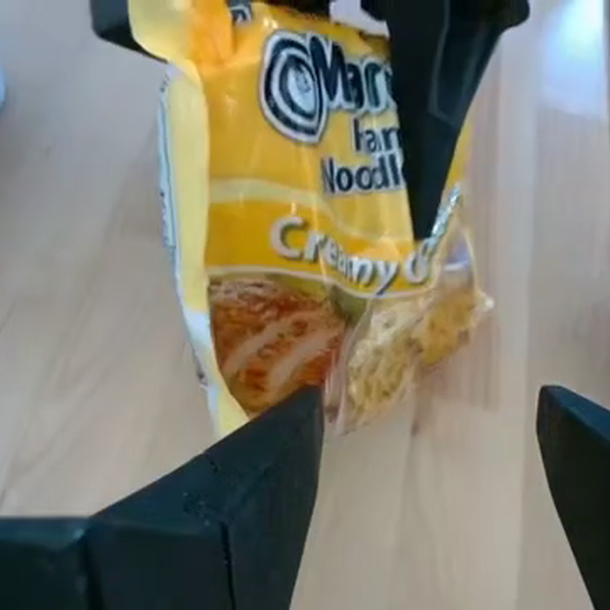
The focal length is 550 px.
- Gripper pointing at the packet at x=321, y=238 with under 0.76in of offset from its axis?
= No
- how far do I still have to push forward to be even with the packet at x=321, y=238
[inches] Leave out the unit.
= 1.3
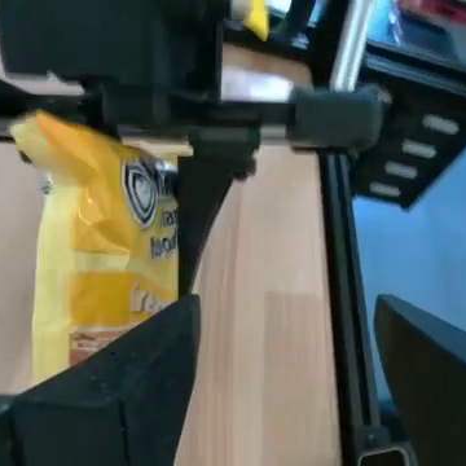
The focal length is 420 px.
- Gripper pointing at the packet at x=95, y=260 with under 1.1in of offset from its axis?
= No
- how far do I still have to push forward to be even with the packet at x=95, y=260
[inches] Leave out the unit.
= 0.6
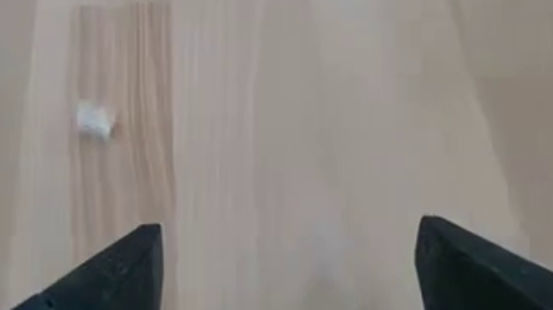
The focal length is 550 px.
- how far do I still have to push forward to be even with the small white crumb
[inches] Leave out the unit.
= 2.6
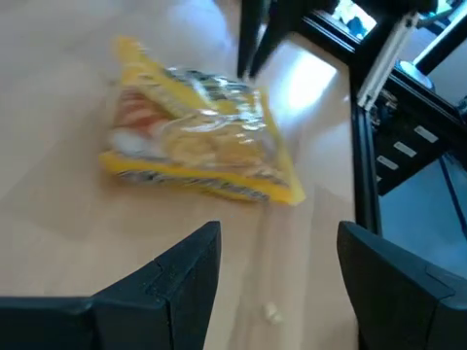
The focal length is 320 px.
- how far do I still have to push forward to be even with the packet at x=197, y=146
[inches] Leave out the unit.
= 4.0
